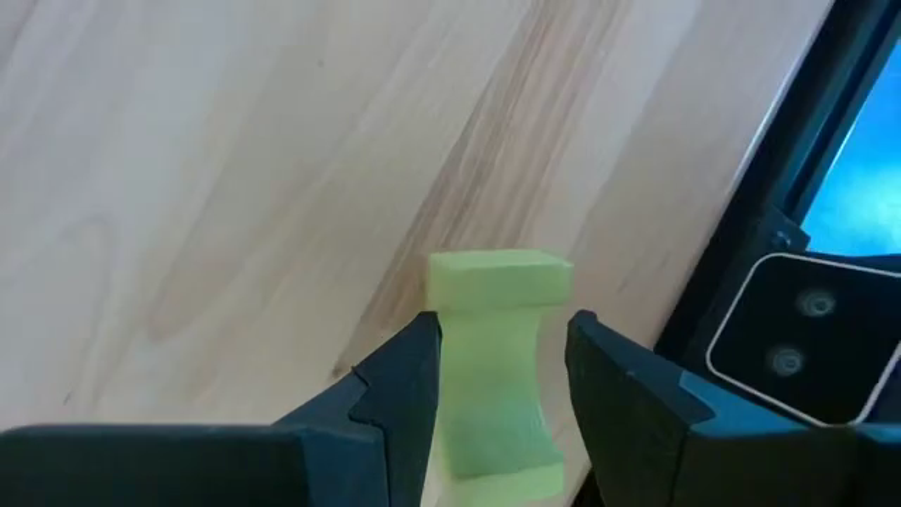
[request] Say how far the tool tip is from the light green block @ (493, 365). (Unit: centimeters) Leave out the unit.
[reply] 1.0
